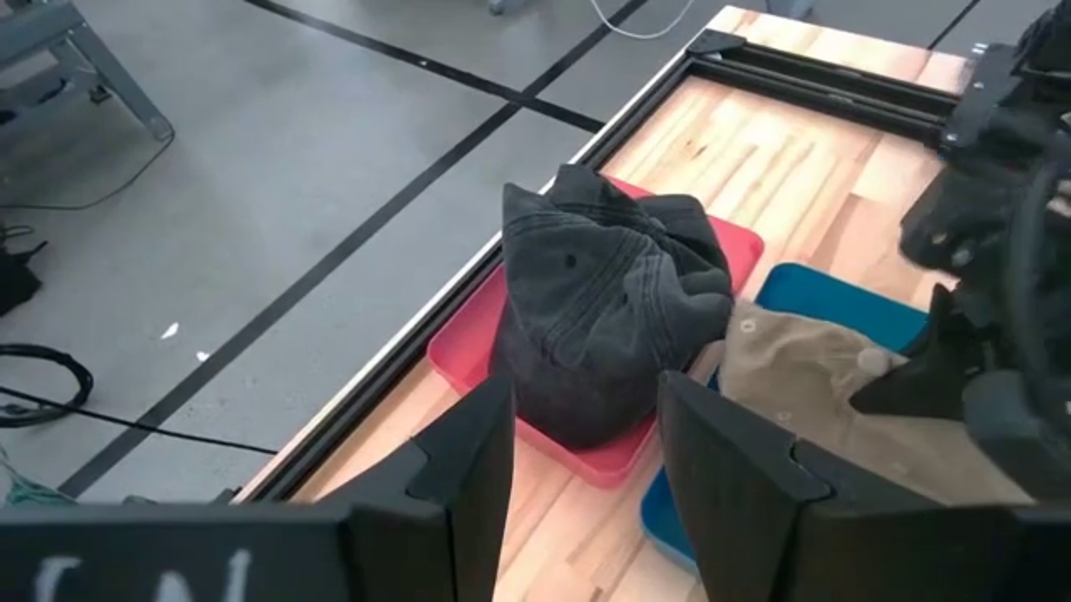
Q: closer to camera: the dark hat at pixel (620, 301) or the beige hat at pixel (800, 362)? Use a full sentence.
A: Weighing the dark hat at pixel (620, 301) against the beige hat at pixel (800, 362) for camera distance, the nearer is the beige hat.
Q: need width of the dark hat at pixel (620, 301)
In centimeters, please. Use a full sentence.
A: The span of the dark hat at pixel (620, 301) from edge to edge is 15.7cm.
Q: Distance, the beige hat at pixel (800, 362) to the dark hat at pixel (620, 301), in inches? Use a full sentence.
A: The distance separating the beige hat at pixel (800, 362) and the dark hat at pixel (620, 301) is roughly 4.9in.
